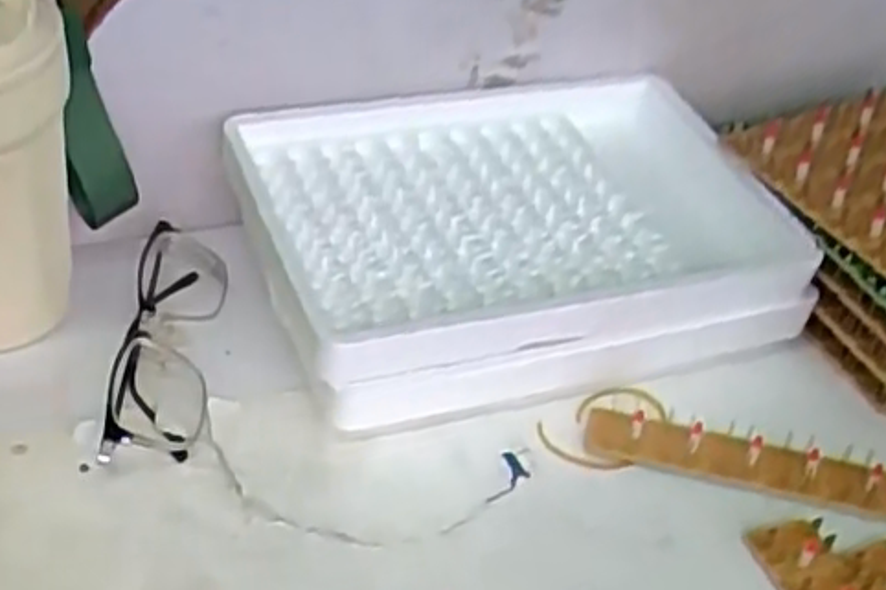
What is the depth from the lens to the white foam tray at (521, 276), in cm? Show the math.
Edges: (278, 318), (794, 215)
Physical size across the view ≈ 24.9 cm
Apparent size = √((794 - 278)² + (318 - 215)²) = 526 px
Focal length ≈ 1090 px
Distance from the camera = focal length × physical size / apparent size = 1090 × 24.9 / 526 = 51.6 cm
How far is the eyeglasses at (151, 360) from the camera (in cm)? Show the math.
Edges: (179, 229), (147, 448)
Physical size across the view ≈ 9.7 cm
Apparent size = √((179 - 147)² + (448 - 229)²) = 221 px
Distance from the camera = focal length × physical size / apparent size = 1090 × 9.7 / 221 = 47.8 cm
